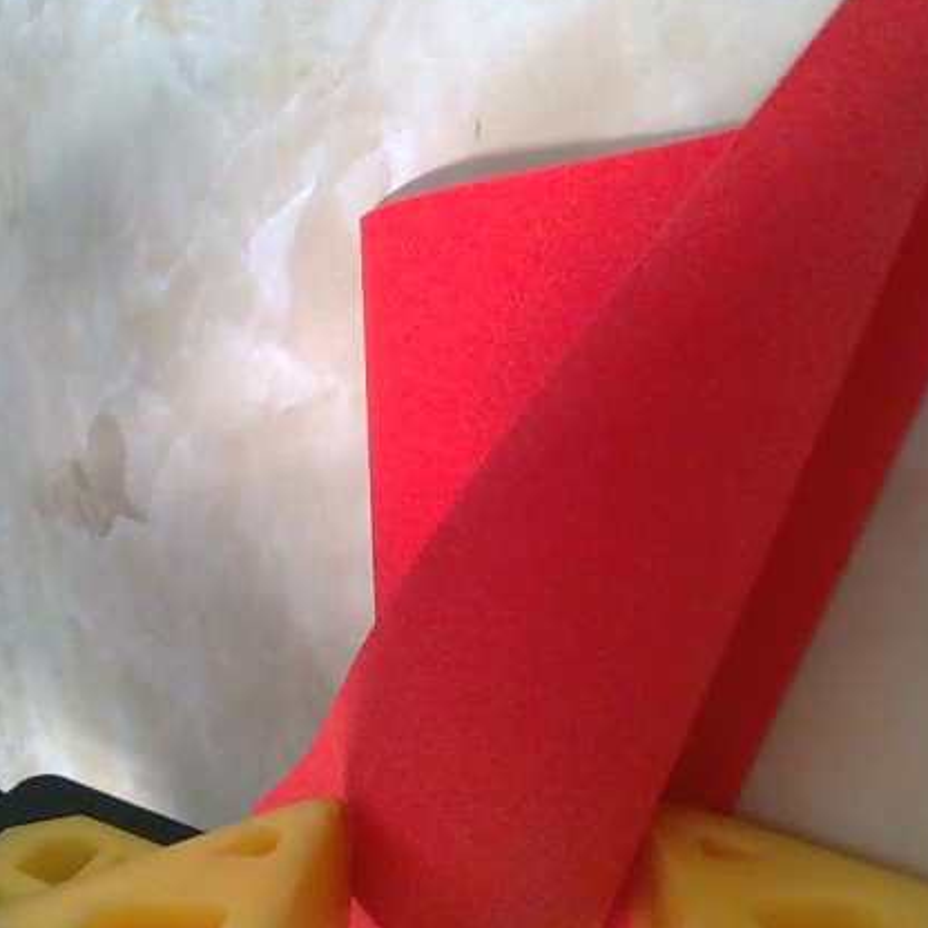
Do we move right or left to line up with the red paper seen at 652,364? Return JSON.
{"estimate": "right"}
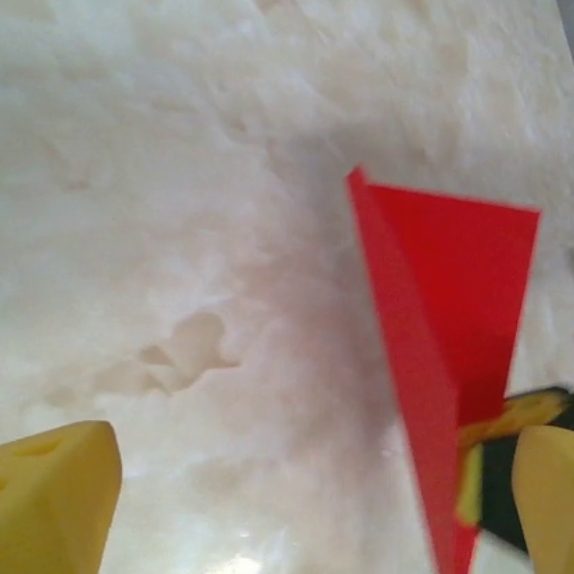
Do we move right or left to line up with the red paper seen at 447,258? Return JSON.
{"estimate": "right"}
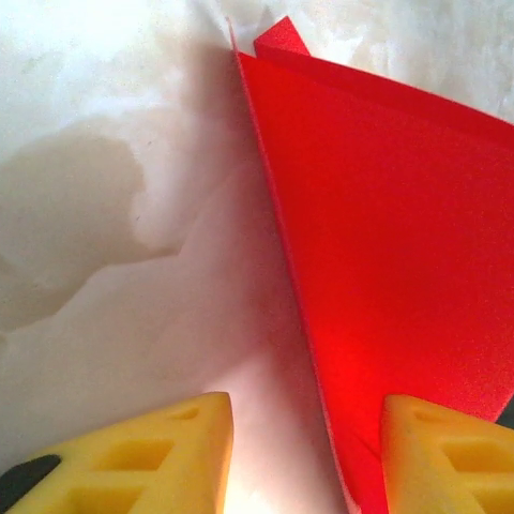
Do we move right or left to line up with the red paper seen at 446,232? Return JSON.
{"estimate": "right"}
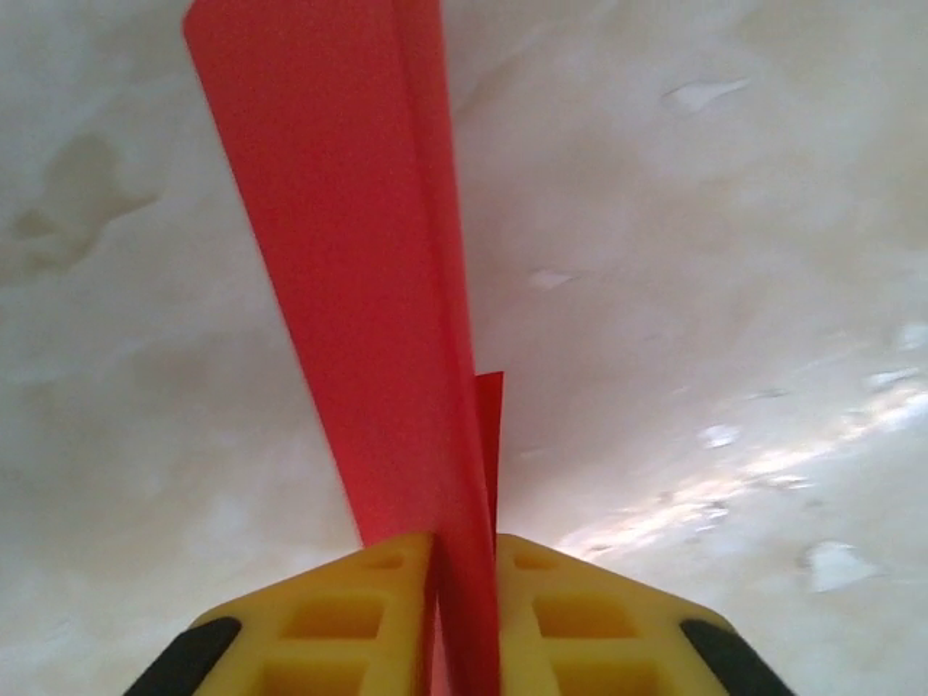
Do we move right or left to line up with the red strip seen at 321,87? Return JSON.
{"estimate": "left"}
